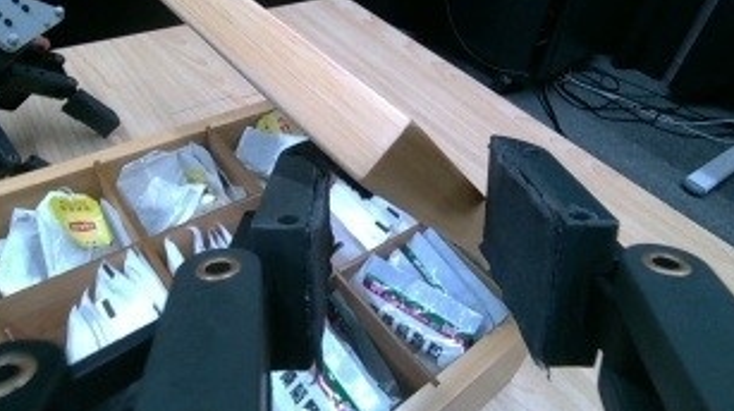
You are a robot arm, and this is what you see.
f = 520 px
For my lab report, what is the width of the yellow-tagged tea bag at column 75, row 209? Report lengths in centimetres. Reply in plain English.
Around 2.3 cm, I'd say.
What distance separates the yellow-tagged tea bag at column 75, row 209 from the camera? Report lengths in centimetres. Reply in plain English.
I'd say 27.7 cm.
